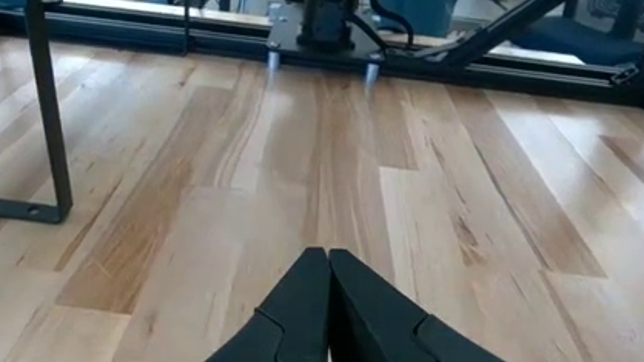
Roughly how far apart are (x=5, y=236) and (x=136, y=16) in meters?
0.381

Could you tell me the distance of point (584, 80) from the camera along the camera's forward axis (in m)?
0.575

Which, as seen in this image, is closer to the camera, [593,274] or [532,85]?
[593,274]

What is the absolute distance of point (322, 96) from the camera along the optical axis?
1.612ft

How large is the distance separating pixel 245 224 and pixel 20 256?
12.3cm

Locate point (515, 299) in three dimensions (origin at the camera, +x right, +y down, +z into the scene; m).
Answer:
(0.106, 0.065, 0.280)

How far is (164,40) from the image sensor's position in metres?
0.537

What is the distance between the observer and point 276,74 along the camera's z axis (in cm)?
52.4

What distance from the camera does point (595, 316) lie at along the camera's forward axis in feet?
0.911

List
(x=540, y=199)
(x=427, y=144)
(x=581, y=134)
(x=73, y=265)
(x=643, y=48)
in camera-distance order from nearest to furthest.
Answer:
1. (x=73, y=265)
2. (x=540, y=199)
3. (x=427, y=144)
4. (x=581, y=134)
5. (x=643, y=48)

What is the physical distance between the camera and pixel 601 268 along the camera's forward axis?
0.316 metres

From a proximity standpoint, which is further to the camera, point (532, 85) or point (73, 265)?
point (532, 85)

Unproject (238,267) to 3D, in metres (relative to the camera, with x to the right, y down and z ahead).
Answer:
(-0.046, 0.047, 0.268)

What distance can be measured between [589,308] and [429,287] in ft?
0.292

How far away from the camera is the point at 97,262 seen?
0.255 metres

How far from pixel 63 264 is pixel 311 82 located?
32.6cm

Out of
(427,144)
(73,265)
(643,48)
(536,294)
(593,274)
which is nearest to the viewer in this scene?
(73,265)

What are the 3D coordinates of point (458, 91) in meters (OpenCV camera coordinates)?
(0.145, -0.096, 0.550)

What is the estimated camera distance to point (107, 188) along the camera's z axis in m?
0.311

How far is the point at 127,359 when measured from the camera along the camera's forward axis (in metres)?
0.208

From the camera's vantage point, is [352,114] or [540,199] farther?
[352,114]

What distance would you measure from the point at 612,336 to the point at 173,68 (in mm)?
428

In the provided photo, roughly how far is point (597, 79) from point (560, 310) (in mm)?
401
